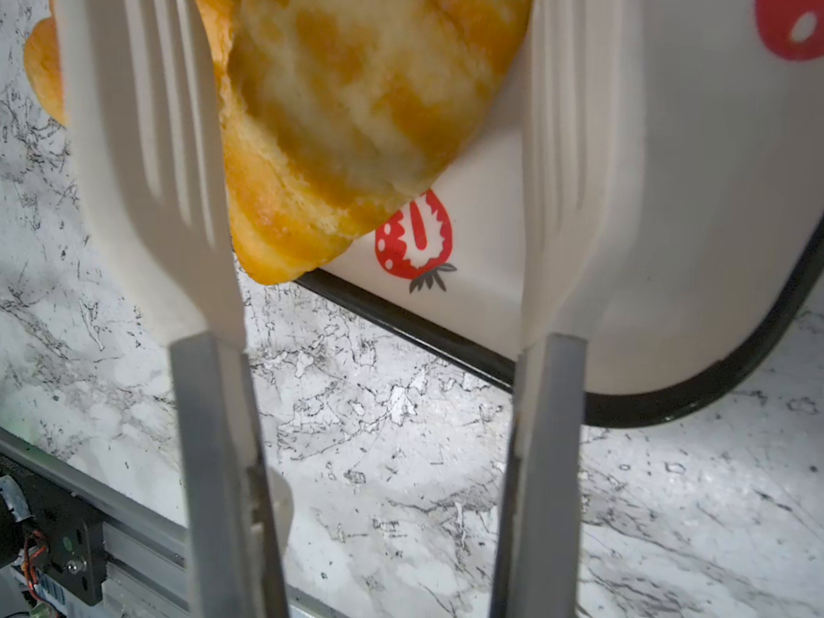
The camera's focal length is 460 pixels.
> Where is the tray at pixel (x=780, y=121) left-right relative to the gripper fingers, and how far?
Looks like 8.9 centimetres right.
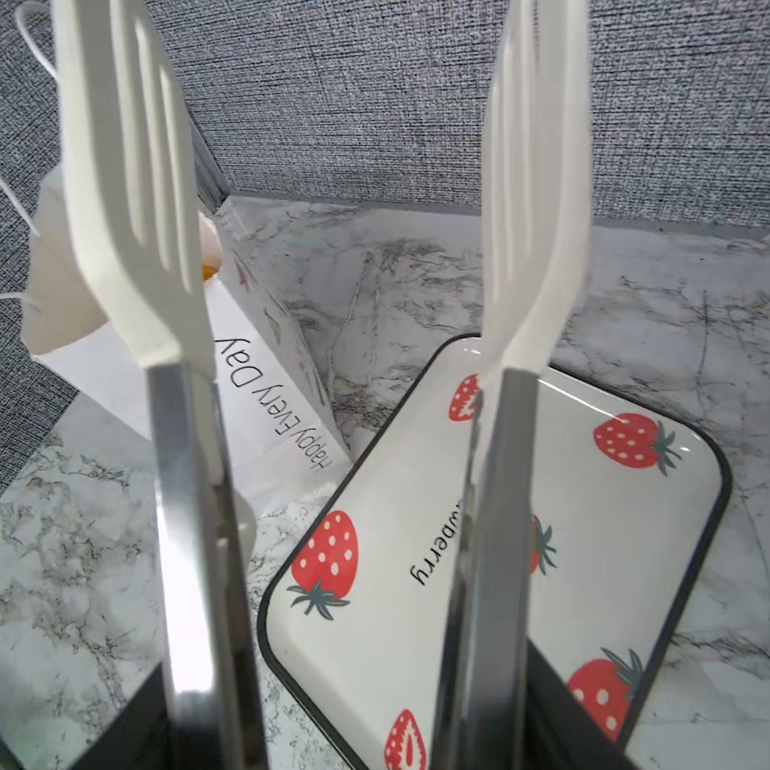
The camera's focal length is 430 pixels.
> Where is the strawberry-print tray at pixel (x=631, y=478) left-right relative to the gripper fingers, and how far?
Looks like 22.5 centimetres right.
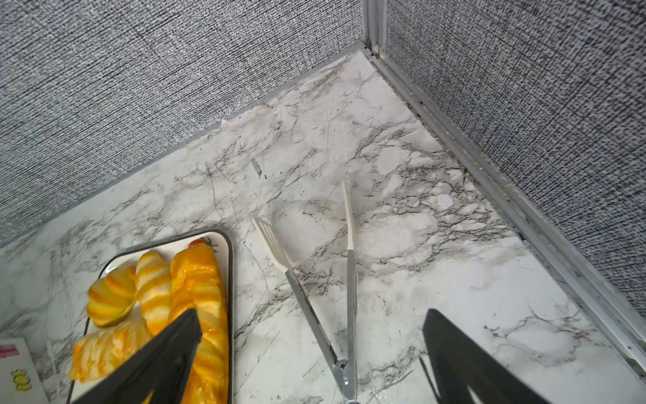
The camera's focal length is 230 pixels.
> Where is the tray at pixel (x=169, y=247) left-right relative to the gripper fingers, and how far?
Looks like 26.4 centimetres left.
